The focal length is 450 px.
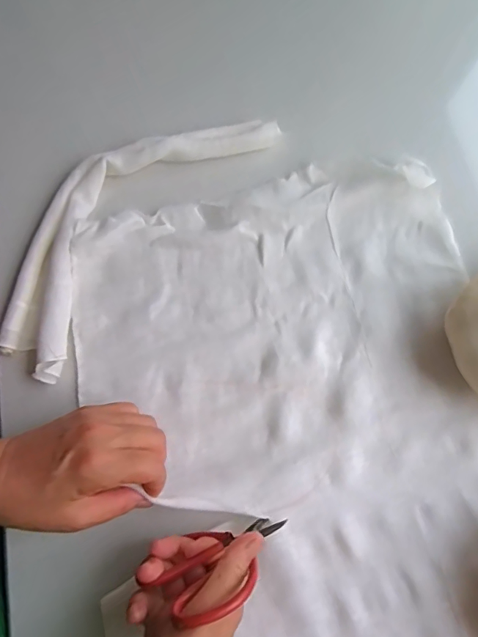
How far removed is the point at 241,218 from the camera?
44.4cm

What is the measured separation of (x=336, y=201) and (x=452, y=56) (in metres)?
0.885

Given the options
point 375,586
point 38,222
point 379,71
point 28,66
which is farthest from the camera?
point 379,71

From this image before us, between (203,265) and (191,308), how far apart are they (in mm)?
45

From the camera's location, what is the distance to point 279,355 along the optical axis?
414mm

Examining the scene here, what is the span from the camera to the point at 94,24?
795 millimetres

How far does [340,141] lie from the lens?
1196mm

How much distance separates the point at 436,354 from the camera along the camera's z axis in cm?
42.1

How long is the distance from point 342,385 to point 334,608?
0.179m

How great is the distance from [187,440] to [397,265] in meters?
0.265

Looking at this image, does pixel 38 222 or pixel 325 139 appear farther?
pixel 325 139

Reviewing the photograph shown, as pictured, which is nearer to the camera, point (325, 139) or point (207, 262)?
point (207, 262)

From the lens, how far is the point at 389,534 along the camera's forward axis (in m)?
0.376

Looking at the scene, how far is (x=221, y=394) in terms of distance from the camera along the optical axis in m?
0.405

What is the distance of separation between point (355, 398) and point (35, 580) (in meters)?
0.304

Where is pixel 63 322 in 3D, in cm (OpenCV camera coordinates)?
(-15.7, 0.4, 40.3)

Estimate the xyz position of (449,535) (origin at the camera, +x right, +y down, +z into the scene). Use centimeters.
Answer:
(17.7, 18.2, 37.8)

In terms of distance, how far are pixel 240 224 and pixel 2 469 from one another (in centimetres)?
28.8

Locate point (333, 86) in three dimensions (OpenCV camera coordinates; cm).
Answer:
(22.6, -55.4, 106.5)

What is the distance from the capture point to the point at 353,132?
117.8cm

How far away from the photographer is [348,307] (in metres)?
0.431

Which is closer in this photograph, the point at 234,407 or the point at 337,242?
the point at 234,407

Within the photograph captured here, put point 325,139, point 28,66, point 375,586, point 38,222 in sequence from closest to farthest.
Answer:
point 375,586 < point 38,222 < point 28,66 < point 325,139
